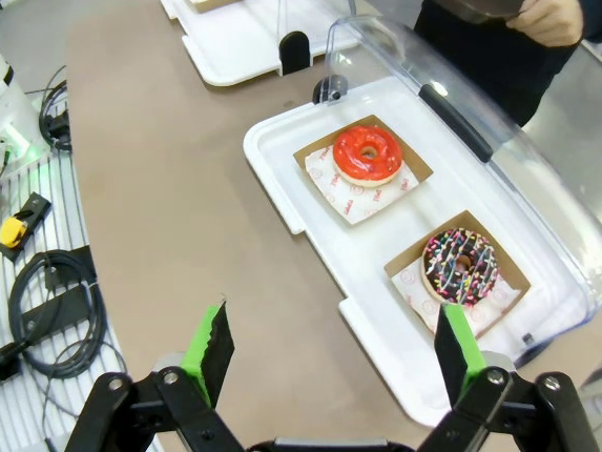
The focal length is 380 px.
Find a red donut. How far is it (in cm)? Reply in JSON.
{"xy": [368, 152], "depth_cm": 50.0}
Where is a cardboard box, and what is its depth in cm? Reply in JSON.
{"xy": [200, 0], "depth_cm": 74.0}
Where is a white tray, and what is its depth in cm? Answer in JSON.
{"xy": [356, 252], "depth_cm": 45.8}
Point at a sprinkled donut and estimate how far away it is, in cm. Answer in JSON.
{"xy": [461, 270], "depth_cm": 41.5}
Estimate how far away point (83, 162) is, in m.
0.516
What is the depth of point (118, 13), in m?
0.735
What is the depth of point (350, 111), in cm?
57.4
